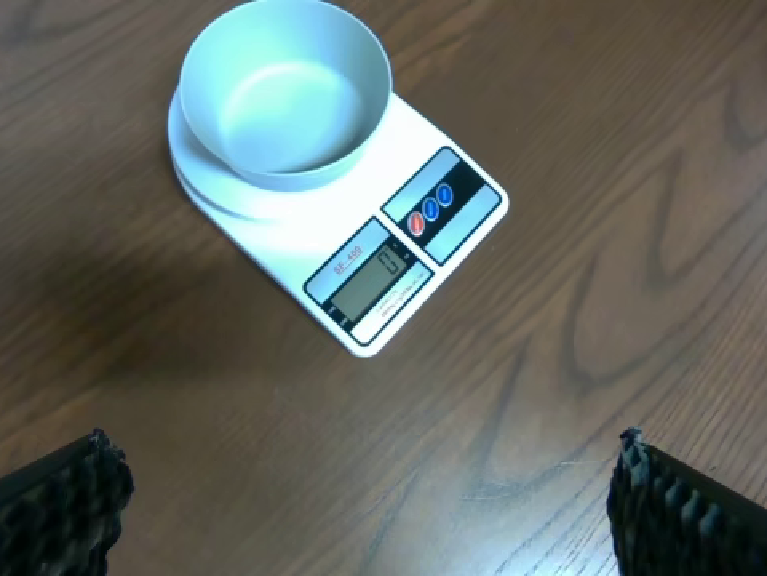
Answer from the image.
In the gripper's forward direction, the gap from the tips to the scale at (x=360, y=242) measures 24.4 centimeters.
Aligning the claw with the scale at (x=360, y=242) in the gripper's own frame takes 0.8 centimeters to the left and 4.9 centimeters down.
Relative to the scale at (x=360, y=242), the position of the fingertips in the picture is lower.
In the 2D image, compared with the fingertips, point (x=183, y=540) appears lower.
